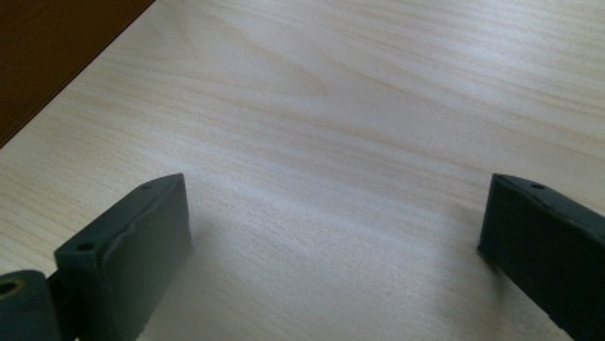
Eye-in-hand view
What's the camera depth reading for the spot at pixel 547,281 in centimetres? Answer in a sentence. Relative to the camera, the spot at pixel 547,281 sits at a depth of 6.8 centimetres.
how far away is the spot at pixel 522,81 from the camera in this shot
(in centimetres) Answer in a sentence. Looking through the camera, the spot at pixel 522,81 is about 12.7 centimetres away.
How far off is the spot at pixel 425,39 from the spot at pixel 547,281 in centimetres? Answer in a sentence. From the spot at pixel 547,281 to the spot at pixel 425,39 it is 10.6 centimetres.
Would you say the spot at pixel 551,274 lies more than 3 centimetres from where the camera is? yes
